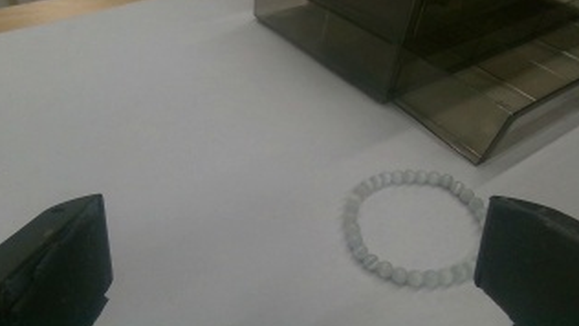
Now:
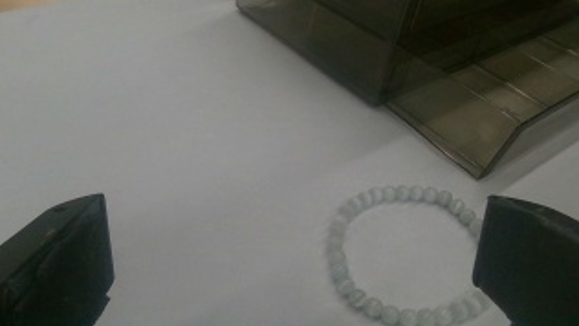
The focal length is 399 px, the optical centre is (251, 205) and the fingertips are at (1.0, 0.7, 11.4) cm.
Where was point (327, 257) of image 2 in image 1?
[343, 229]
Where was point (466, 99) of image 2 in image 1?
[466, 96]
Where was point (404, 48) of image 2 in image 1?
[409, 50]
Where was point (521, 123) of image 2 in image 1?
[512, 113]
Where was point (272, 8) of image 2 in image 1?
[287, 16]
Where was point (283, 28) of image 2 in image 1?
[298, 34]
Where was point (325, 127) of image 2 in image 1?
[338, 121]
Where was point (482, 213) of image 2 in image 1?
[482, 198]
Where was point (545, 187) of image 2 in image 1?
[537, 173]
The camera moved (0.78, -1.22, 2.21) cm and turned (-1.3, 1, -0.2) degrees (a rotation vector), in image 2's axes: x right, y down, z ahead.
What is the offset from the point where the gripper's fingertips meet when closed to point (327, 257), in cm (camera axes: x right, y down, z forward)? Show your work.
Match in image 1: (343, 229)
Lens distortion: small
Without the rotation = (343, 229) rotated by (1.3, -1, 0.2) degrees = (336, 220)
Parallax in y = 220 - 257 = -37 px
Pixels from centre = 220 - 205 = 15 px
Depth = (focal length * move down - pixels from centre * move ahead) / parallax = (399 * (-1.22) - 15 * 2.21) / (-37) = (-486.78 - 33.15) / (-37) = -519.93 / (-37) = 14.1 cm
Right of the camera = (x - centre x) * depth / focal length = (327 - 251) * 14.1 / 399 = 2.7 cm
Down from the camera = (y - centre y) * depth / focal length = (257 - 205) * 14.1 / 399 = 1.8 cm
From the fingertips = (right, down, depth) - fingertips = (2.7, 1.8, 14.1) - (1.0, 0.7, 11.4) = (1.7, 1.1, 2.7) cm
Between the fingers? no
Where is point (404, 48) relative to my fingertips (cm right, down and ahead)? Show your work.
Match in image 1: (409, 50)
Lens distortion: small
Without the rotation = (409, 50) rotated by (1.3, -1, 0.2) degrees = (403, 41)
Parallax in y = 41 - 48 = -7 px, too small to triangulate
Estimated depth ≈ 18.1 cm
Right of the camera = (x - centre x) * depth / focal length = (404 - 251) * 18.1 / 399 = 6.9 cm
Down from the camera = (y - centre y) * depth / focal length = (48 - 205) * 18.1 / 399 = -7.1 cm
From the fingertips = (right, down, depth) - fingertips = (6.9, -7.1, 18.1) - (1.0, 0.7, 11.4) = (5.9, -7.8, 6.7) cm
Between the fingers? no
